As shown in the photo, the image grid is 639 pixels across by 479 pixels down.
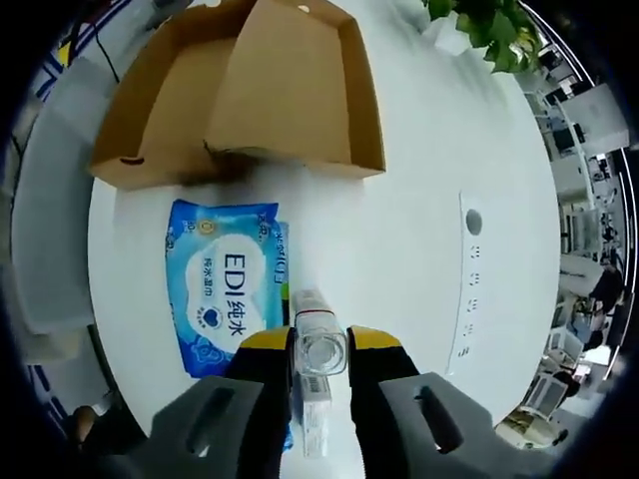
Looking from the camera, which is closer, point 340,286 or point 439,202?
point 340,286

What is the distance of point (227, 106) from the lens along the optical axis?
13.0cm

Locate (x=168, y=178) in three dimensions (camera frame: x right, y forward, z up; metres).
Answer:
(-0.157, 0.169, 0.060)

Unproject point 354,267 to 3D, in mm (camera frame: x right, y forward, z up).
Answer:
(37, 226, -35)

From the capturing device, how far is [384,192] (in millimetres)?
236

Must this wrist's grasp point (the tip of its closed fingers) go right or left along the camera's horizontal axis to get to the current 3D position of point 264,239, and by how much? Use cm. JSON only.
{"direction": "left", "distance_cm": 6.0}

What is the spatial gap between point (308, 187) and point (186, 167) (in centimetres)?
12.7

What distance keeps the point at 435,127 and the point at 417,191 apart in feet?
0.41

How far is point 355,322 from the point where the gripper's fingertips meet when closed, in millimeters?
109

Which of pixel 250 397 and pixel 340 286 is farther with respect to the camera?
pixel 340 286

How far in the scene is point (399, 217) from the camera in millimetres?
238

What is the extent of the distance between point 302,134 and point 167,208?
6.83 inches

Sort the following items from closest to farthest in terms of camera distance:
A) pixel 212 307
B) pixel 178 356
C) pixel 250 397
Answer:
1. pixel 250 397
2. pixel 212 307
3. pixel 178 356

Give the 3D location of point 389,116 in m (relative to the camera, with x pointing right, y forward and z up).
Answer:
(0.095, 0.245, 0.165)

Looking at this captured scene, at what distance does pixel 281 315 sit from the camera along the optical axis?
6.90 inches

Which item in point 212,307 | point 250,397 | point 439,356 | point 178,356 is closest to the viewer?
point 250,397

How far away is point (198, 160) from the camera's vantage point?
0.466 feet

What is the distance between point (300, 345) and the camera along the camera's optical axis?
0.09m

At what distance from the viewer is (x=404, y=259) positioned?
0.24m

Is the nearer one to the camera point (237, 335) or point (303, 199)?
point (237, 335)

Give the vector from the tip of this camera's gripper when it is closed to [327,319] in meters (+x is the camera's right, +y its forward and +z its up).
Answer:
(-0.007, -0.013, 0.007)

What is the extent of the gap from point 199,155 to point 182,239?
0.257ft

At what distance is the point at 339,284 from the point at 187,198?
0.20 meters

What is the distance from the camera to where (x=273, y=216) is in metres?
0.18

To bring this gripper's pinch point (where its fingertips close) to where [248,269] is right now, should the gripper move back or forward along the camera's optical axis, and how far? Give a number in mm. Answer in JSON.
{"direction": "forward", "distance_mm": 44}

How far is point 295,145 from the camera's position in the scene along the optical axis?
0.17 meters

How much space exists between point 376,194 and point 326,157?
0.251 ft
